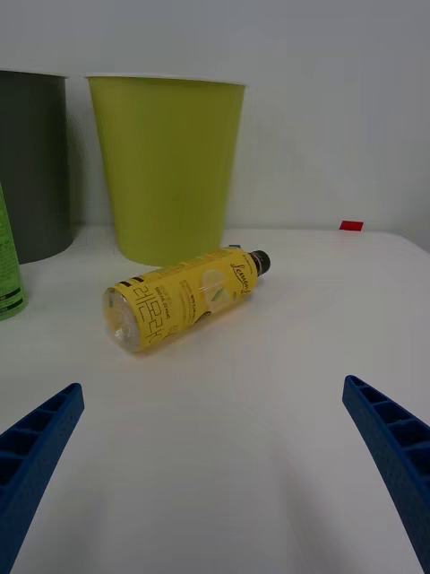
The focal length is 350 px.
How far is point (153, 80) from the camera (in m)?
0.357
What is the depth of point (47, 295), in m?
0.407
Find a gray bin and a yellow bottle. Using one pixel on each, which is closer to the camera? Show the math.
Gray bin: pixel (30, 167), depth ≈ 42.9 cm
Yellow bottle: pixel (184, 299), depth ≈ 32.2 cm
Compare the depths: 32.2 < 42.9
Answer: yellow bottle
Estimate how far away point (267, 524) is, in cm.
19.9
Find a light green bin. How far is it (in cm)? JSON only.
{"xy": [167, 170], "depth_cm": 41.7}
